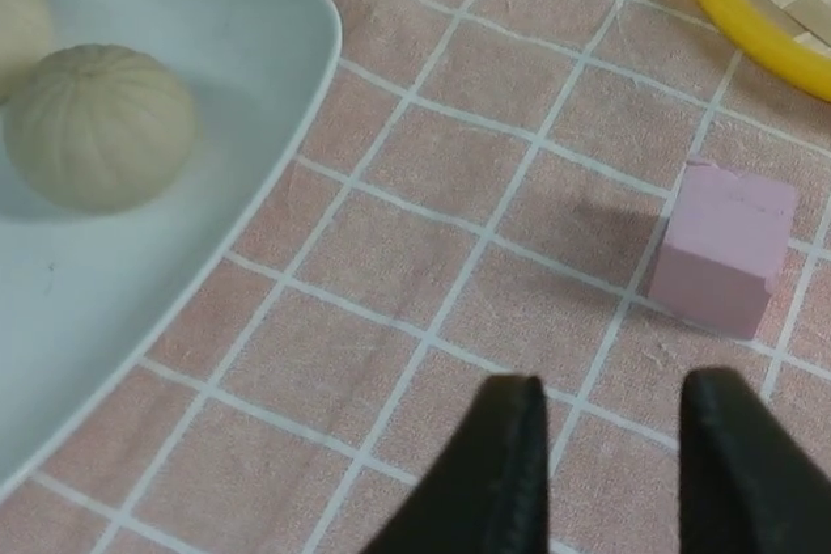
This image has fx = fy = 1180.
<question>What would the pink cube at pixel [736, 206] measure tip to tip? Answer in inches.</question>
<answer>1.9</answer>
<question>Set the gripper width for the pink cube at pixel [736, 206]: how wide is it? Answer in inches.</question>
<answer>1.3</answer>
